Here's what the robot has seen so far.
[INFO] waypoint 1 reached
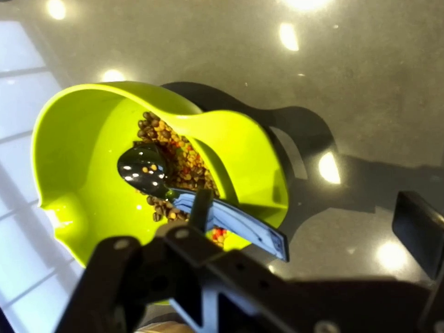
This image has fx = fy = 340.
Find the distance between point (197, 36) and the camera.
27.7 centimeters

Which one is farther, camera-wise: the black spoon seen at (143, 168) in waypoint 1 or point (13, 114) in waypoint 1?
point (13, 114) in waypoint 1

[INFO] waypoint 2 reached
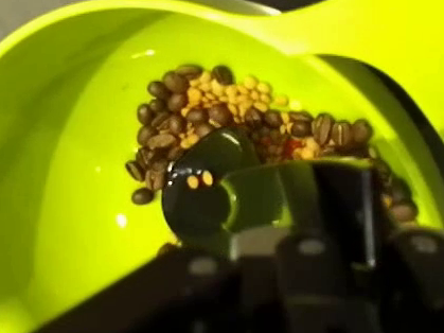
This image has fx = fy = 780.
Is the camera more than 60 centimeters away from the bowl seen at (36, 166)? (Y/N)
N

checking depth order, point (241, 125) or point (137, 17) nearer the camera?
point (137, 17)

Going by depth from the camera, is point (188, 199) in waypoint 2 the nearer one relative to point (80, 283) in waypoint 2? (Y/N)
Y

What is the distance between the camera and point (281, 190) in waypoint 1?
20.2 centimeters

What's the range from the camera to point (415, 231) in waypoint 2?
13.5 centimeters

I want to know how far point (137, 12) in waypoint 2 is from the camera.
23.9 centimeters

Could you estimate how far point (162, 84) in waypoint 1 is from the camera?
31.1 centimeters

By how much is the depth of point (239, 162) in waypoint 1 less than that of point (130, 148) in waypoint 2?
13.7 centimeters

